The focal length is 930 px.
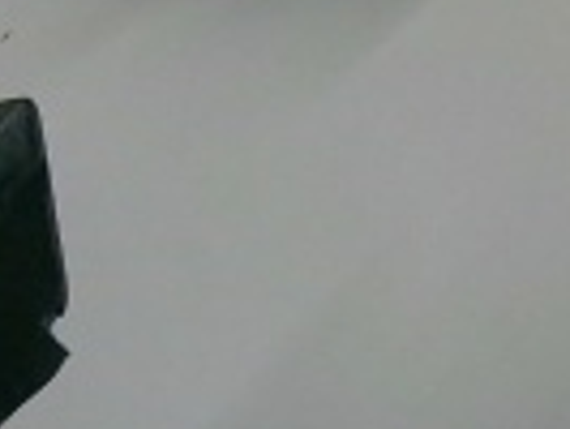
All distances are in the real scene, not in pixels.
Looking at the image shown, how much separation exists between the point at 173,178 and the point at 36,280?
0.461 feet

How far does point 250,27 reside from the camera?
0.902ft

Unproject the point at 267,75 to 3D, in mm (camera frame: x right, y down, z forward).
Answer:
(-4, -38, 255)

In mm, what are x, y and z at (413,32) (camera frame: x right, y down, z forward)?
(35, -49, 247)

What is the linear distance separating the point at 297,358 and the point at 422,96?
0.078 meters

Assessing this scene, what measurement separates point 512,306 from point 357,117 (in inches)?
2.91

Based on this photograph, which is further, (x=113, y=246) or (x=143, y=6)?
(x=143, y=6)

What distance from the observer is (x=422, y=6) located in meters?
0.255

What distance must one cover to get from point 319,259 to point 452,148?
0.041 m

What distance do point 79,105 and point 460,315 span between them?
0.471 feet

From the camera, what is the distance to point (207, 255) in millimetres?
212

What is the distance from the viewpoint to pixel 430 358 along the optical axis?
0.173 metres

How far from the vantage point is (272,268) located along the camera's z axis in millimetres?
203

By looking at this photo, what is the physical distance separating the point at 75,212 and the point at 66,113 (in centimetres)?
4.5

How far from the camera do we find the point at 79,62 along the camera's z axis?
0.293 m

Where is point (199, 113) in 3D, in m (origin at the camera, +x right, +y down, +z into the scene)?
(-0.022, -0.027, 0.252)

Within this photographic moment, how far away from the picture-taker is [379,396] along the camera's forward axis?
0.560 ft

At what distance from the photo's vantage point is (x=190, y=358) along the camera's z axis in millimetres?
192

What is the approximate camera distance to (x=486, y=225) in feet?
0.625
